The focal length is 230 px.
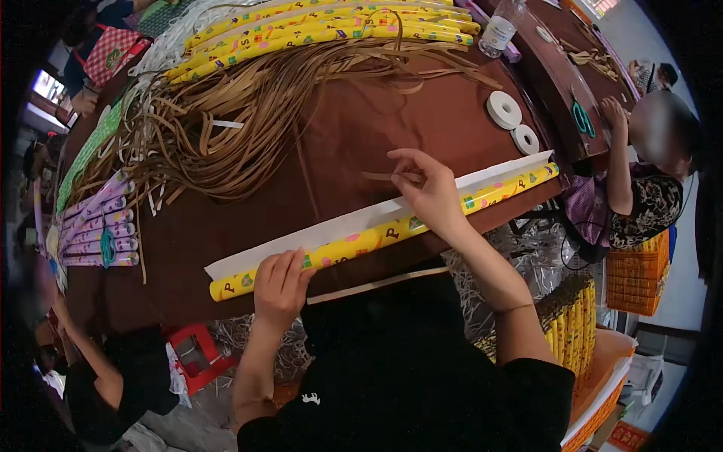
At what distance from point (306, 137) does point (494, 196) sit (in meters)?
0.33

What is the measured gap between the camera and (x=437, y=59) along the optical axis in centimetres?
36.8

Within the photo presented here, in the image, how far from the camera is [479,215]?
0.35 meters

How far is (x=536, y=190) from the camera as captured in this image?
361 mm

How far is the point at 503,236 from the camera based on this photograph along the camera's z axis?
1.09 meters

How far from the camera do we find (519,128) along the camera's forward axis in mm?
367

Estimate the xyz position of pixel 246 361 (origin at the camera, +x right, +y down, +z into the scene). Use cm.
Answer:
(-18.0, 21.3, 28.7)

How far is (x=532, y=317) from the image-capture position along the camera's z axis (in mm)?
242

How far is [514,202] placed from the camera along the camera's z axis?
1.166 feet

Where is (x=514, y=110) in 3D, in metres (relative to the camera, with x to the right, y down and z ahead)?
(0.321, -0.245, 0.361)

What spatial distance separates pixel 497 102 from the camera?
36.2 cm

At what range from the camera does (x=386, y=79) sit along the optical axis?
1.197 feet

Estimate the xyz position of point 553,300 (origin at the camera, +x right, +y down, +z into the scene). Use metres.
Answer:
(0.770, 0.293, 0.647)
